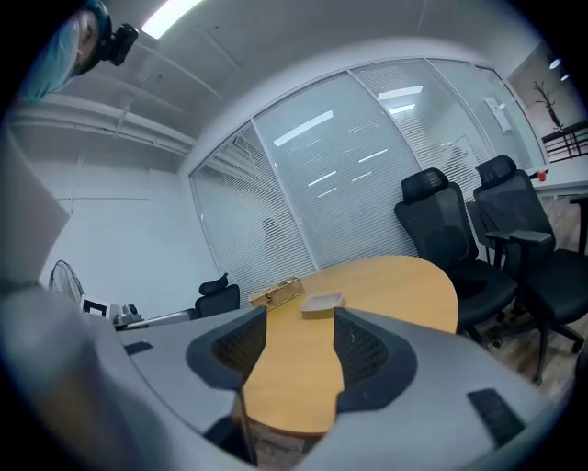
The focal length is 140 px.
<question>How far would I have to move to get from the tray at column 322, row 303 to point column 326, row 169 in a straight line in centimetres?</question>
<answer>96.7 centimeters</answer>
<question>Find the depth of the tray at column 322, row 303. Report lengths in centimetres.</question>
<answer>52.5 centimeters</answer>
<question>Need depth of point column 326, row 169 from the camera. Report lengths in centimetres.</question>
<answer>104.0 centimeters</answer>
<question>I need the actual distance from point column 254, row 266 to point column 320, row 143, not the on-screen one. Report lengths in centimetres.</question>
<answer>128.6 centimeters</answer>
